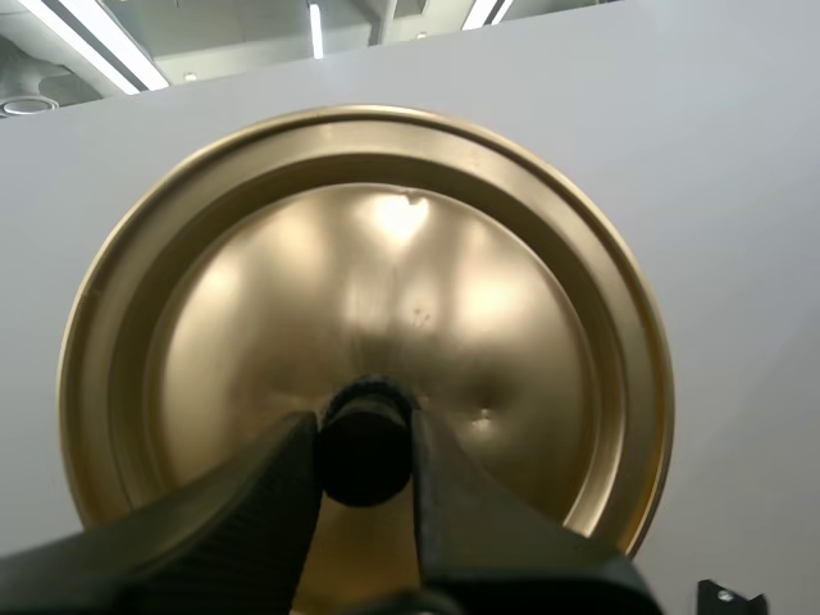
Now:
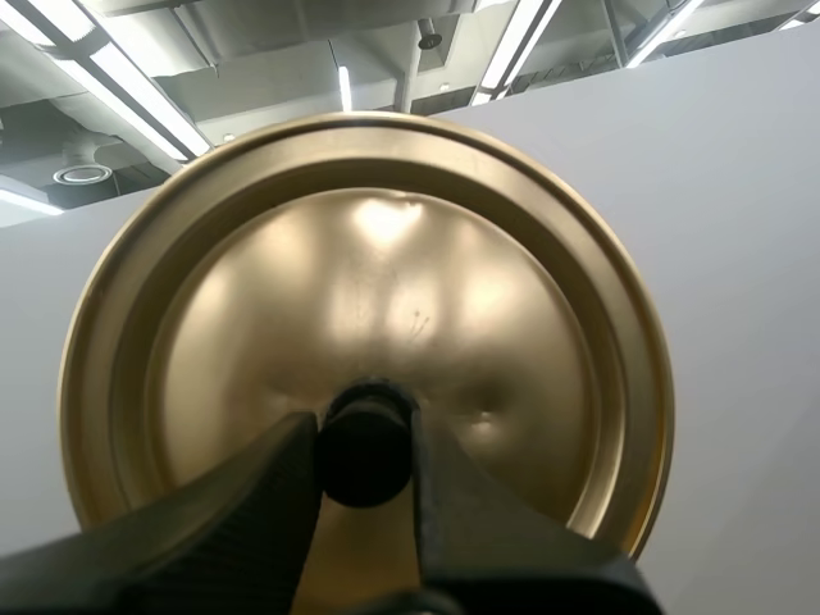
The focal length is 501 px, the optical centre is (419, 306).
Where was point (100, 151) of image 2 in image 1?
[45, 82]
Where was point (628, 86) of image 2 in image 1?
[621, 21]
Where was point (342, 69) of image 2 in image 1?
[314, 8]
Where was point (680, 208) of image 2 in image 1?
[666, 157]
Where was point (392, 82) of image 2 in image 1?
[367, 27]
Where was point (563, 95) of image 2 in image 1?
[552, 26]
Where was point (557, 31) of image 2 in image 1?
out of view
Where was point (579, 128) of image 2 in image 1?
[568, 64]
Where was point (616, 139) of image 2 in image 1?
[606, 78]
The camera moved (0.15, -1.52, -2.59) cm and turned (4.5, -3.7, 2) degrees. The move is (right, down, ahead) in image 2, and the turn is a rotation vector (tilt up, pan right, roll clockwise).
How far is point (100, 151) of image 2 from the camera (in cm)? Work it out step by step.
Match in image 1: (45, 82)
Lens distortion: small
Corrected for the turn = (45, 82) rotated by (-4.5, 3.7, -2) degrees = (97, 148)
Parallax in x = 97 − 100 = -3 px, too small to triangulate
Depth by eye ≈ 355.1 cm
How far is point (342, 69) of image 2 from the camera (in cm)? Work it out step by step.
Match in image 1: (314, 8)
Lens distortion: small
Corrected for the turn = (314, 8) rotated by (-4.5, 3.7, -2) degrees = (342, 65)
Parallax in y = 65 − 69 = -4 px, too small to triangulate
Depth by eye ≈ 319.9 cm
